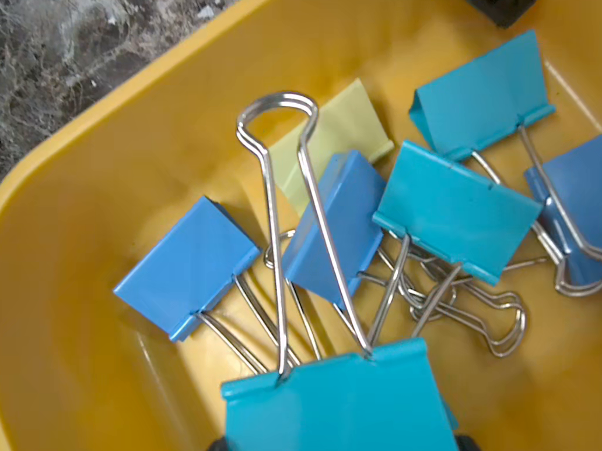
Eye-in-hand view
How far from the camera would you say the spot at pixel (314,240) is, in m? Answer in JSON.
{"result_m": 0.141}
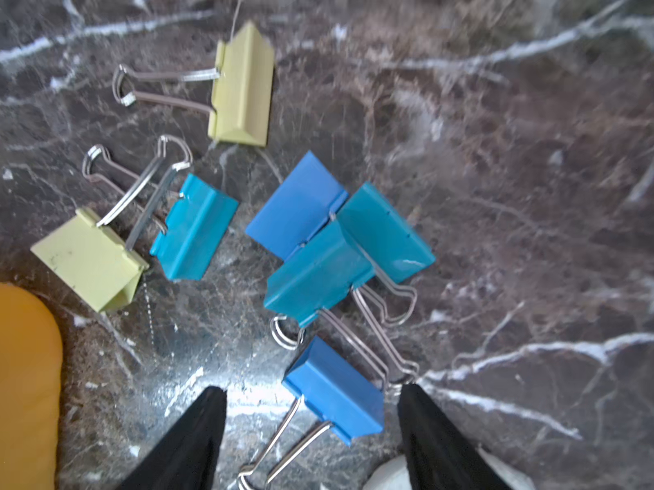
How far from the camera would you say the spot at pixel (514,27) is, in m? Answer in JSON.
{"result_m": 0.162}
